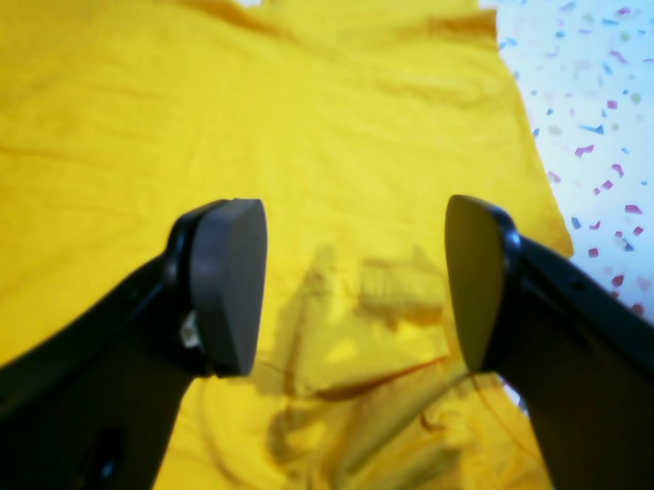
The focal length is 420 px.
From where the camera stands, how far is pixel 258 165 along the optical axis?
30.9cm

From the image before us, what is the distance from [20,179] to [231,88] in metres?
0.158

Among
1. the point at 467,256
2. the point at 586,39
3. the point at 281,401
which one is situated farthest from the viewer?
the point at 586,39

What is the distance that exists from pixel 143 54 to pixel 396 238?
0.790ft

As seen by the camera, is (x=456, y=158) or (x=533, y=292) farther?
(x=456, y=158)

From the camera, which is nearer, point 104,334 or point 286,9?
point 104,334

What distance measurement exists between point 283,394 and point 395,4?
0.336 meters

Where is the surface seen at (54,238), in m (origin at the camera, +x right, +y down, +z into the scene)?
(-0.176, -0.005, 0.280)

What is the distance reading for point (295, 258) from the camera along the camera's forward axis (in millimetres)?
289

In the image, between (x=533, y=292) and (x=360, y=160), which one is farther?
(x=360, y=160)

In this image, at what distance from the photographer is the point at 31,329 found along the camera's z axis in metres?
0.262

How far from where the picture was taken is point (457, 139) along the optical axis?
0.327m

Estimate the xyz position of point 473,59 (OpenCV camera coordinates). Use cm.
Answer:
(12.8, -16.3, 35.3)

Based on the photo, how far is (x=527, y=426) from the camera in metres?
0.268

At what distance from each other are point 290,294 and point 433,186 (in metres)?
0.136

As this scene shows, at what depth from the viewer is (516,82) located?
348mm

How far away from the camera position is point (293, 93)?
33.0 centimetres

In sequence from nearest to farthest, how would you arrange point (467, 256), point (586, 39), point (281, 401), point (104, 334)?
1. point (104, 334)
2. point (467, 256)
3. point (281, 401)
4. point (586, 39)

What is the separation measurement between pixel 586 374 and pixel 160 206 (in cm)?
28.1

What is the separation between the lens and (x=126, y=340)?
7.1cm

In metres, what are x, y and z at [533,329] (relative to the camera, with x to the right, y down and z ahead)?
(0.039, 0.016, 0.077)

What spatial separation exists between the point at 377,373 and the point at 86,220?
0.217m

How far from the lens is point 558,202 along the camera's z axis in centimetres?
31.5
